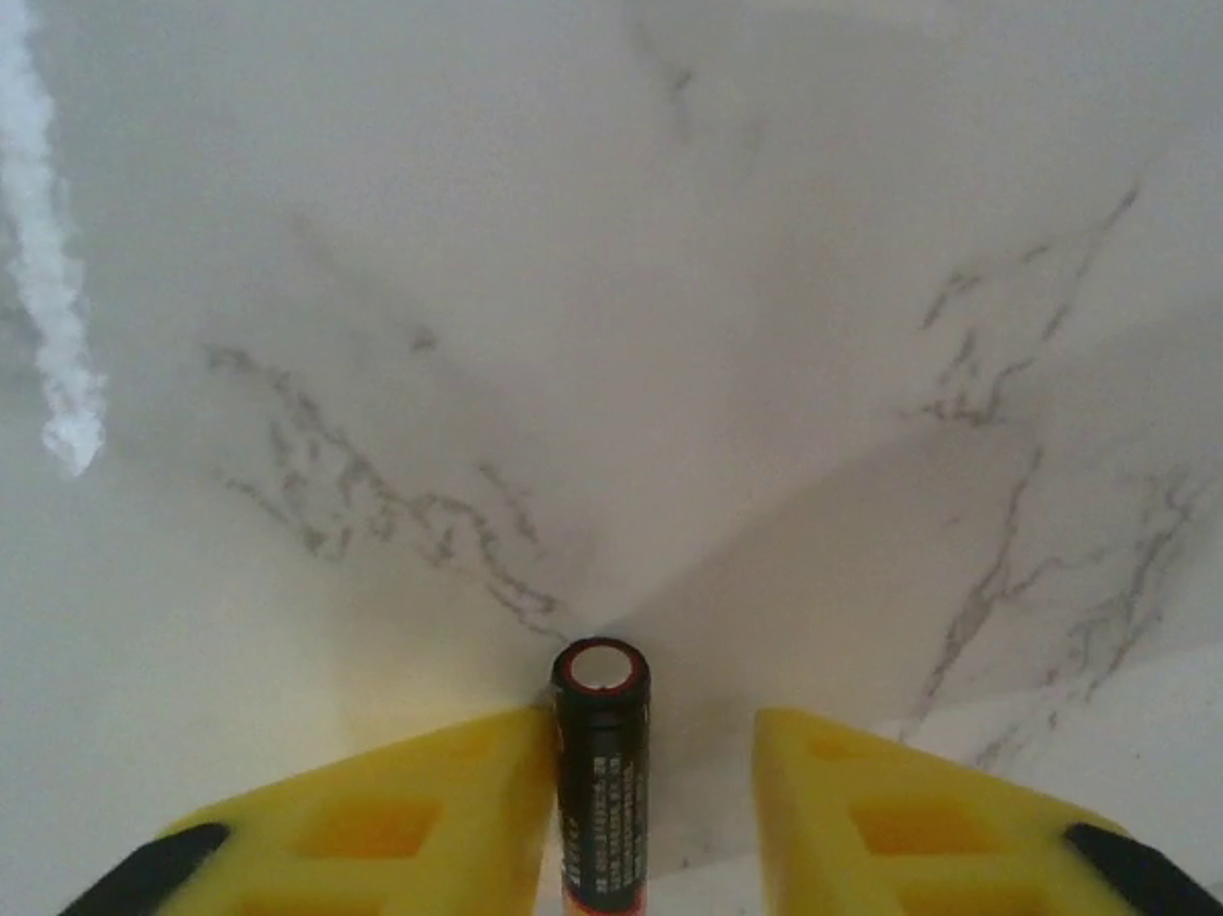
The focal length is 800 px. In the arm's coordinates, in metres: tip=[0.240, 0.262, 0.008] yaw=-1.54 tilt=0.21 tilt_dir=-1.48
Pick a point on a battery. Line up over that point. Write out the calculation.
Battery: at (599, 672)
Spot straight below the gripper: (647, 743)
Gap right in the picture ≈ -0.006 m
Gap up in the picture ≈ 0.015 m
Picture right, in the arm's axes = (cos(yaw), sin(yaw)) = (cos(-1.54), sin(-1.54)) = (0.031, -1.000)
Picture up, in the arm's axes = (-sin(yaw), cos(yaw)) = (1.000, 0.031)
Move = gap right × picture right + gap up × picture up = -0.006 × (0.031, -1.000) + 0.015 × (1.000, 0.031) = (0.015, 0.006) m
Target = tip + move = (0.240, 0.262) + (0.015, 0.006) = (0.255, 0.268) m
Distance to move = √(0.015² + 0.006²) = 0.016 m
Lined up to begin with (within 0.02 m)? 0.016 < 0.02, so yes
